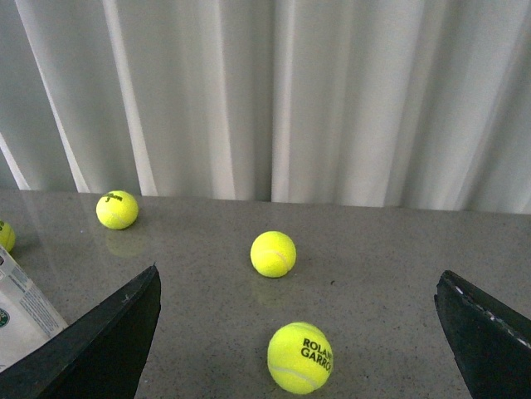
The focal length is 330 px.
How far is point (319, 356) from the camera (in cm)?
32.4
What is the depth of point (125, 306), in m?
0.08
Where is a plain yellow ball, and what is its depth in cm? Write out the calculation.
Position in the image: (117, 208)
Edge pixels: (117, 190), (117, 229)
Span in the image = 229 − 190 = 39 px
Physical span ≈ 6.7 cm
Depth = focal length × physical span ÷ span in the image = 330 × 6.7 ÷ 39 = 56.7 cm
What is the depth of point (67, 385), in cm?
6.1
